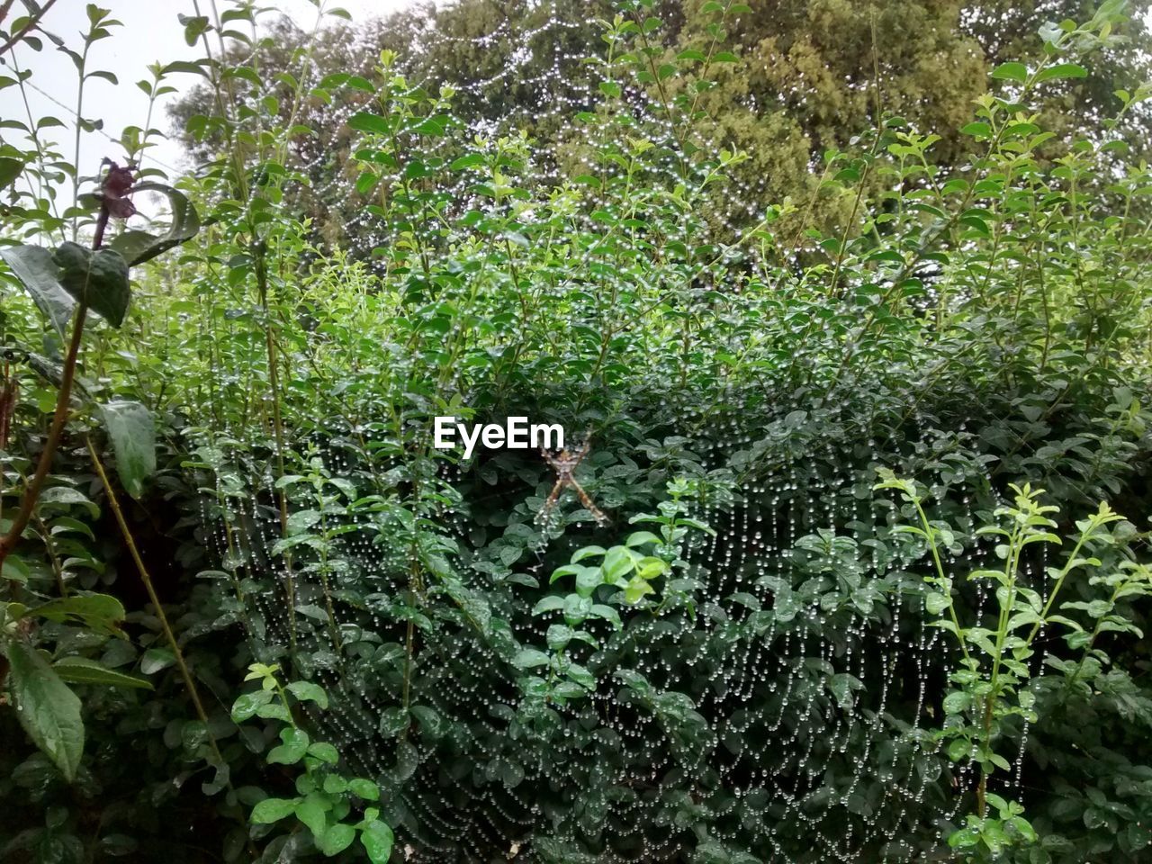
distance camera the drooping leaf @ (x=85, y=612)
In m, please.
0.447 metres.
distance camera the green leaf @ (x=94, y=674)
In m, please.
0.446 metres.
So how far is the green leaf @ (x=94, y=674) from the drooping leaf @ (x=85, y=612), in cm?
3.0 centimetres.
